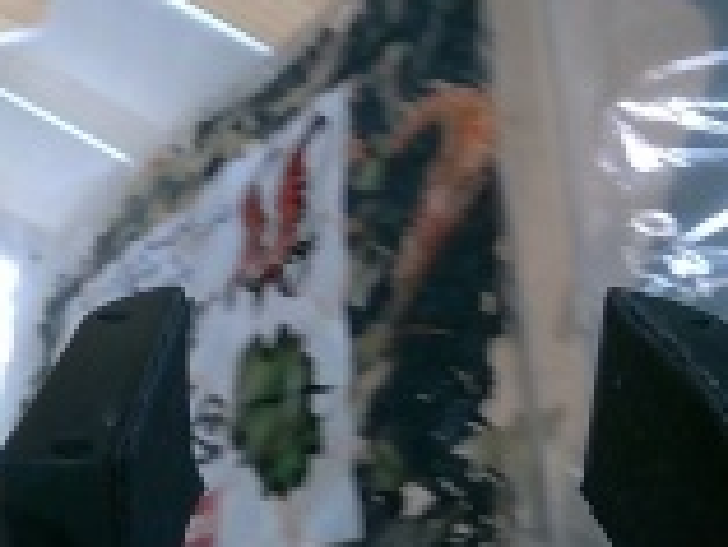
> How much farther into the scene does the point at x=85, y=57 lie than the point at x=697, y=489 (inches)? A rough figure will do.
roughly 9 in
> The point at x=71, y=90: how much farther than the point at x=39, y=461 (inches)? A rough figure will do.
roughly 10 in
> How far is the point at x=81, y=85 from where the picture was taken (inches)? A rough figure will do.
roughly 12 in
